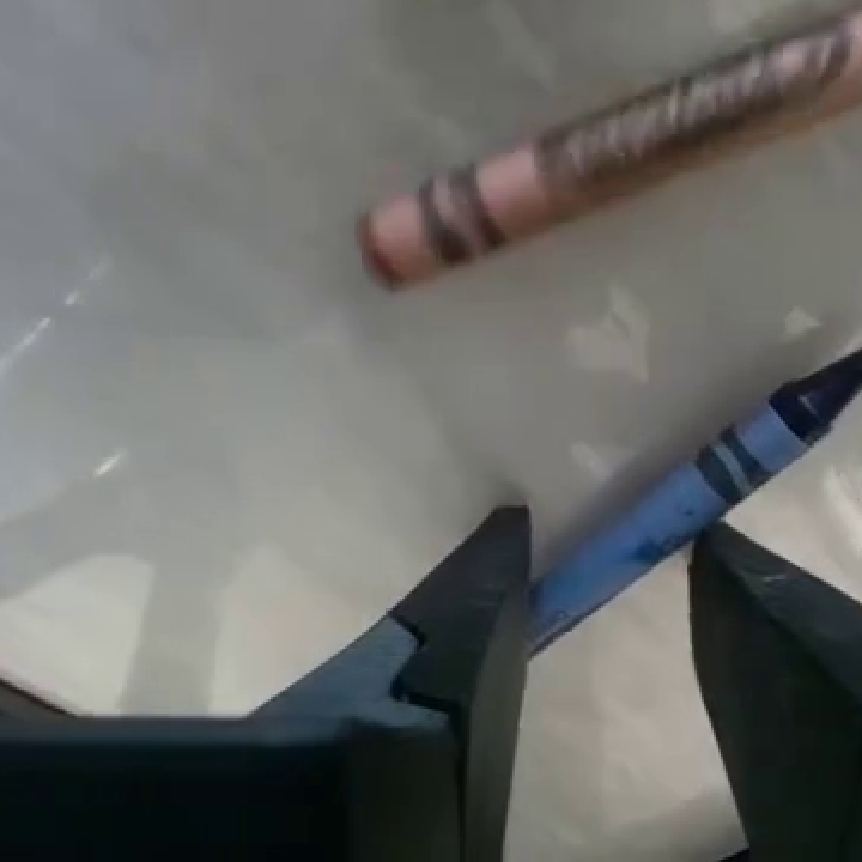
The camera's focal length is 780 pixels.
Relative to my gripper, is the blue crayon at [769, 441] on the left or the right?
Right
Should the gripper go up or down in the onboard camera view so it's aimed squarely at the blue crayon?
Up
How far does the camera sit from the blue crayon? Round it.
9 centimetres
